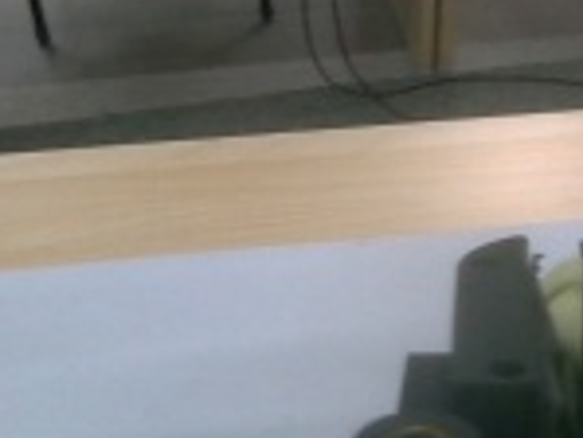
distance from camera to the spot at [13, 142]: 5 feet
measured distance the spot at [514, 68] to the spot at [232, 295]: 4 feet
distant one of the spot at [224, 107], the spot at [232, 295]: the spot at [224, 107]
